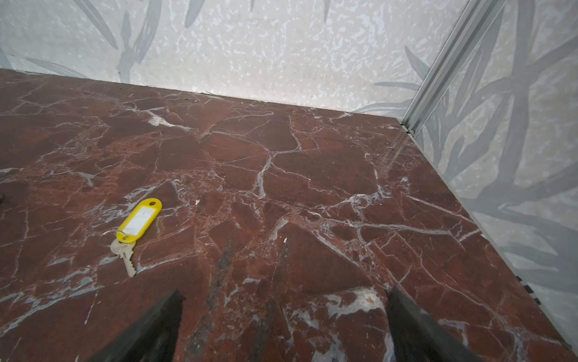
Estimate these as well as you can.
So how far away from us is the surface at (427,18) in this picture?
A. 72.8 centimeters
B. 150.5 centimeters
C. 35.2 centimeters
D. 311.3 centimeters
C

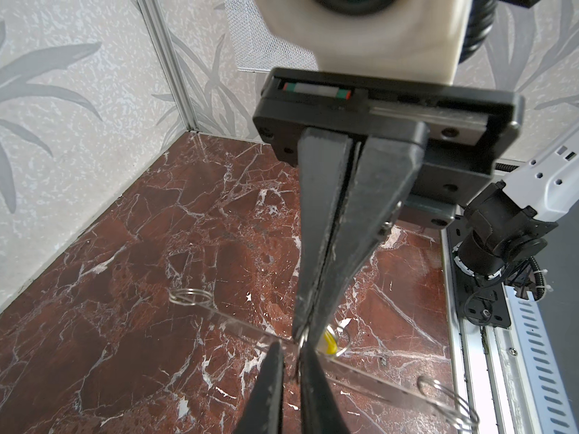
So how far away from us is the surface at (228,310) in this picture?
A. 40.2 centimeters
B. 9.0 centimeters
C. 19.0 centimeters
A

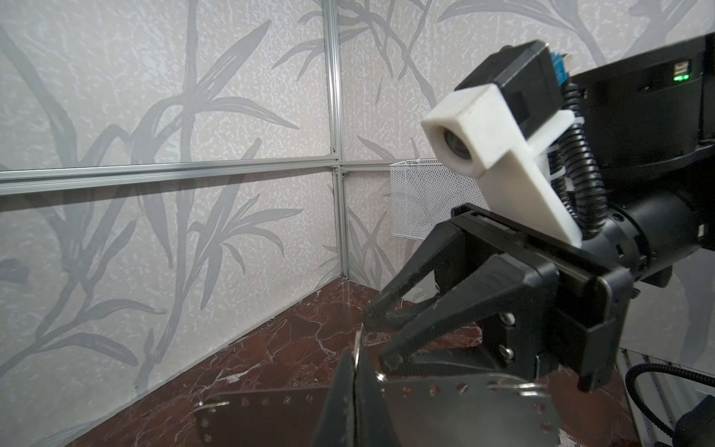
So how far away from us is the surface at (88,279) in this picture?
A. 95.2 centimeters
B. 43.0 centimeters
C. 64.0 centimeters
B

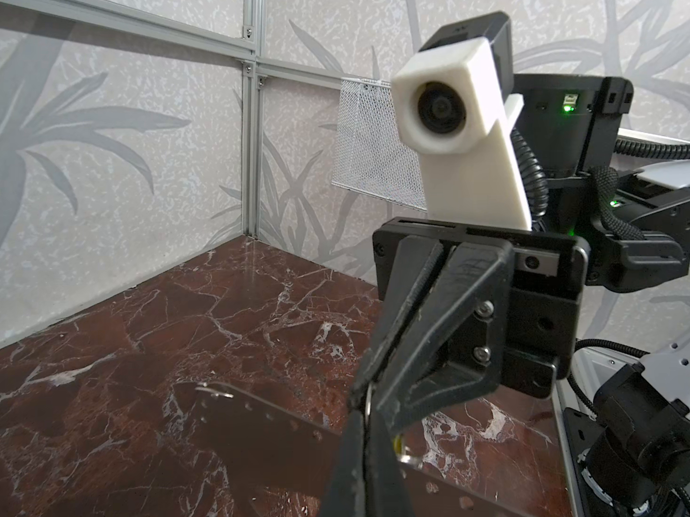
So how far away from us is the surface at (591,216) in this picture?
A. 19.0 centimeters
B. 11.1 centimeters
A

